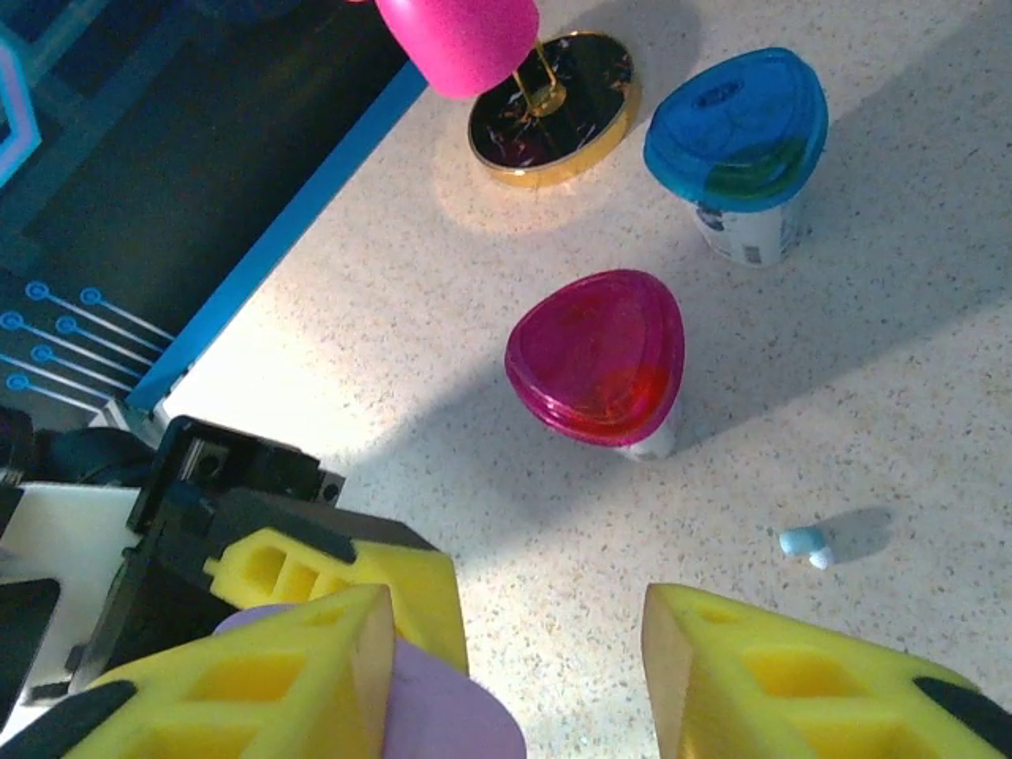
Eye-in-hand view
Prompt: Tell me whether the lid is left or right of the blue-lidded cup at (x=739, y=136) in the image.
Options: left | right
Response: left

Prompt: in terms of distance from the camera, is the blue-lidded cup at (x=739, y=136) farther or closer than the lid?
Options: closer | farther
Response: farther

Prompt: In this photo, which way must the pale blue earbud travel vertically to reach the blue-lidded cup at (x=739, y=136): up or down?
Options: up | down
Response: up

Prompt: Given the location of the magenta-lidded cup at (x=600, y=358), what camera-frame translation (left/right, up/down, forward/back) would bring the pale blue earbud at (x=807, y=544) to it?
Options: 11.1 cm left, 9.8 cm down and 0.9 cm back | 11.1 cm left, 9.8 cm up and 0.9 cm back | 11.1 cm right, 9.8 cm down and 0.9 cm back | 11.1 cm right, 9.8 cm up and 0.9 cm back
Response: 11.1 cm left, 9.8 cm up and 0.9 cm back

